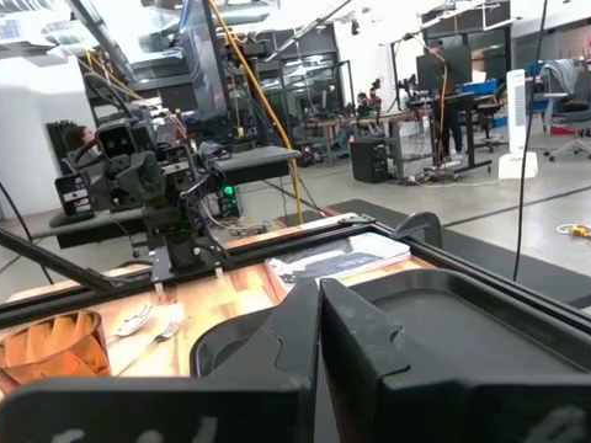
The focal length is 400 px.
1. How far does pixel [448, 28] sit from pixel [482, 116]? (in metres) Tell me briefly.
approx 1.30 metres
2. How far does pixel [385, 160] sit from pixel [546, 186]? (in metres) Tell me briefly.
approx 1.79 metres
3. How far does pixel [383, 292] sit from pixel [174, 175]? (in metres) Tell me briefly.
approx 0.33 metres
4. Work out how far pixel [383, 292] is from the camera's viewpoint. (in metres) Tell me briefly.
Roughly 0.55 metres from the viewpoint.
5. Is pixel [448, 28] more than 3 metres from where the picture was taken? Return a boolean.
true
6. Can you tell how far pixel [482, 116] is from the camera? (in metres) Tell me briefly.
About 4.79 metres from the camera.
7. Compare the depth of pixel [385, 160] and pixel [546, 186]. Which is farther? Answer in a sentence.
Pixel [385, 160] is farther.
